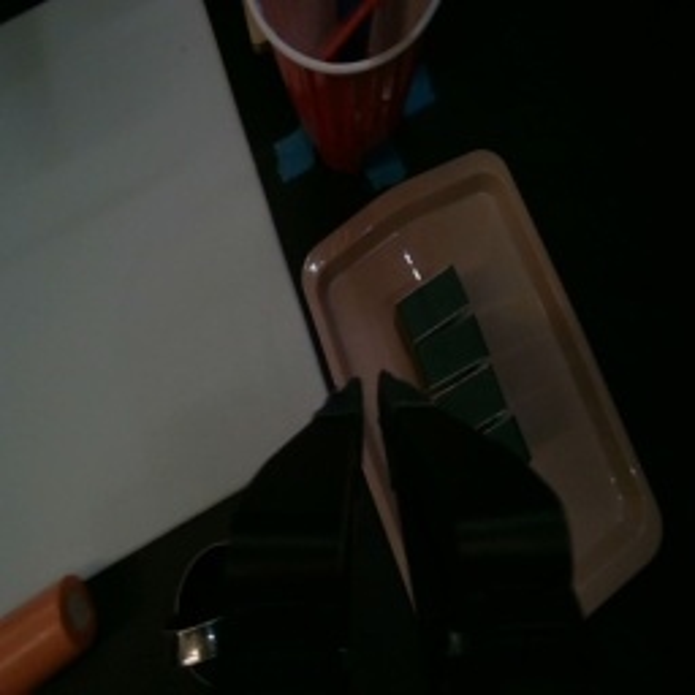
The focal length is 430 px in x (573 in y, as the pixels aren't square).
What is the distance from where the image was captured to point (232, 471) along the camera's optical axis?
10.66 inches

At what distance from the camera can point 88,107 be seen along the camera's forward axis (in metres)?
0.316

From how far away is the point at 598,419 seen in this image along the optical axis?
0.869ft

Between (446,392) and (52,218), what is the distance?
0.951 feet

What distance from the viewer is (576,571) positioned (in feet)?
0.829

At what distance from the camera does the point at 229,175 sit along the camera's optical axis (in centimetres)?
30.4

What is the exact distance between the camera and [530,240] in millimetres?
280

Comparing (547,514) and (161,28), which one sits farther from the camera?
(161,28)

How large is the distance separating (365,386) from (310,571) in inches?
8.18

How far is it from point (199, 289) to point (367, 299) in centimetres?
11.6

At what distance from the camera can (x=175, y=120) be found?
1.024 feet

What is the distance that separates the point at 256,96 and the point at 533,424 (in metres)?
0.260

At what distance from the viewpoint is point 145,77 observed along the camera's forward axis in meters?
0.319

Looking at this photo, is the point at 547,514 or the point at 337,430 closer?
the point at 547,514

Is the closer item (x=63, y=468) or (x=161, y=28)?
(x=63, y=468)

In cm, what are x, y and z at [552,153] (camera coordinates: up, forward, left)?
(10.4, 29.9, -14.3)

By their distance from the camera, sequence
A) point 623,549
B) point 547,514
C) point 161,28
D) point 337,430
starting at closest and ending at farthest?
point 547,514 → point 337,430 → point 623,549 → point 161,28

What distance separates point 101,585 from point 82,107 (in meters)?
0.257

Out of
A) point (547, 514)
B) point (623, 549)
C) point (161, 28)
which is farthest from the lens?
point (161, 28)

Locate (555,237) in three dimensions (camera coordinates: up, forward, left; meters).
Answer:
(0.057, 0.289, -0.140)

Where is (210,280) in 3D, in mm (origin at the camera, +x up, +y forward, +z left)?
(35, 292, 96)

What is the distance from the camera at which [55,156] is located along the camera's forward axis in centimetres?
31.1
